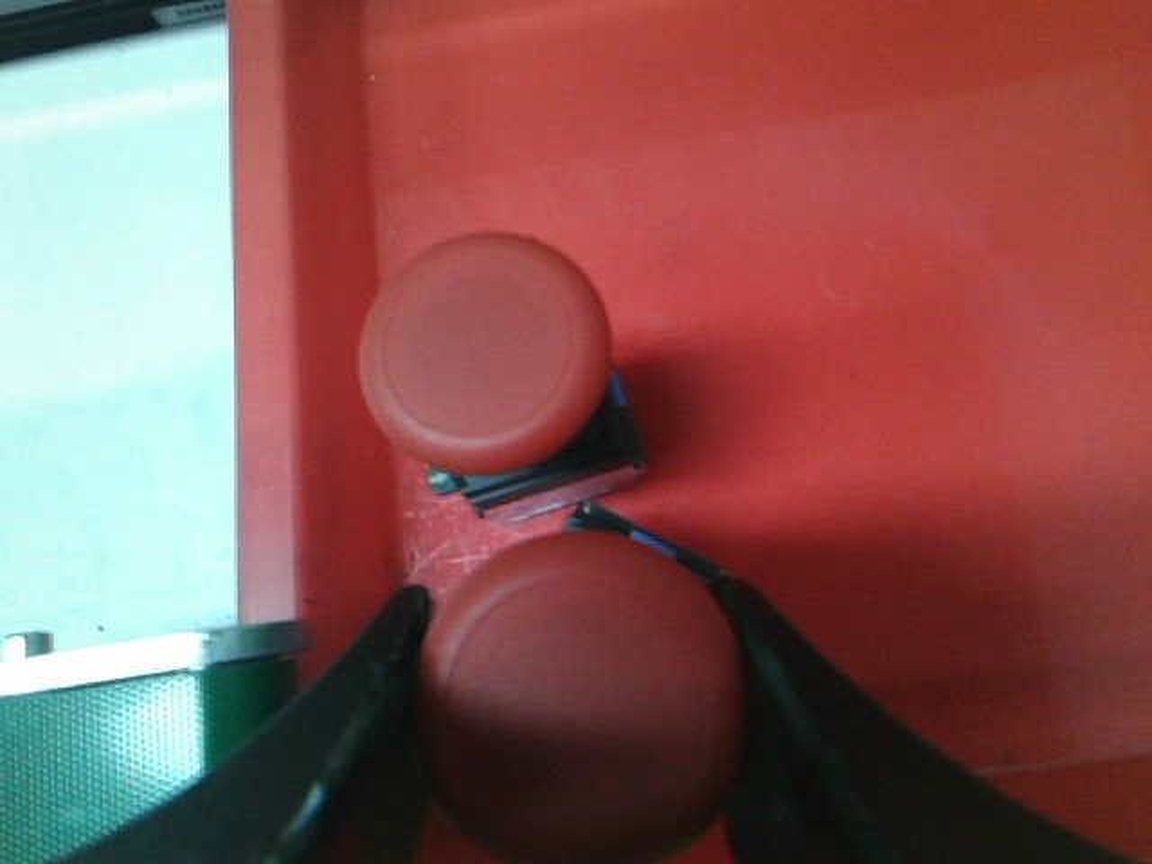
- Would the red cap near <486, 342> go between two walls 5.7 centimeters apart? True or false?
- true
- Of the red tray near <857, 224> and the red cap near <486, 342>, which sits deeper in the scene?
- That's the red tray.
